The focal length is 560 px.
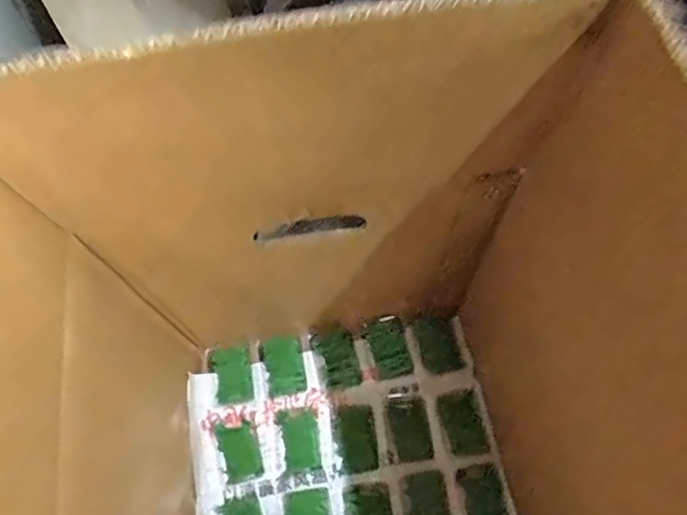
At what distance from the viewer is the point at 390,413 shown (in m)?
0.593

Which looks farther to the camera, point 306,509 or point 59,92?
point 306,509

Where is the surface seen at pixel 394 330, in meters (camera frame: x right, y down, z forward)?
(0.056, 0.081, 0.617)

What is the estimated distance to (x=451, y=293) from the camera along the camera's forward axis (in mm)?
605

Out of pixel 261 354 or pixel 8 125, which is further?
pixel 261 354

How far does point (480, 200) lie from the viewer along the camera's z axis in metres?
0.423

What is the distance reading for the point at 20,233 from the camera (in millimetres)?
305

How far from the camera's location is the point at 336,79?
10.41 inches

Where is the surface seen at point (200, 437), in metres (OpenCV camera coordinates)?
(-0.149, 0.189, 0.585)

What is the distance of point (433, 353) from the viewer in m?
0.605

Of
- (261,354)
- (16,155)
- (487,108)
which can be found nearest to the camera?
(16,155)

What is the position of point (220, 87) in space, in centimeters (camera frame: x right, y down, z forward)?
(-5.6, -7.7, 25.3)

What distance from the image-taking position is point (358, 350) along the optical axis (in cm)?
61.7

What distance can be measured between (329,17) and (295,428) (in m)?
0.459

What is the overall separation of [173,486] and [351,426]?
0.603 feet

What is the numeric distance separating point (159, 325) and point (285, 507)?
224 mm

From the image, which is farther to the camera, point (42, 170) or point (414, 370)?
point (414, 370)

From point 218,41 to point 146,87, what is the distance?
0.040 meters

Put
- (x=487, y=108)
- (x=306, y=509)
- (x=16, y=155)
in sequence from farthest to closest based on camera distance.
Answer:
(x=306, y=509), (x=487, y=108), (x=16, y=155)

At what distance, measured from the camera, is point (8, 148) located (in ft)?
0.874

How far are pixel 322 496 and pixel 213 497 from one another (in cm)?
11.0

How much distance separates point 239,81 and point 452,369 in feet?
1.420

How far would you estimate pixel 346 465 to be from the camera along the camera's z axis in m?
0.572
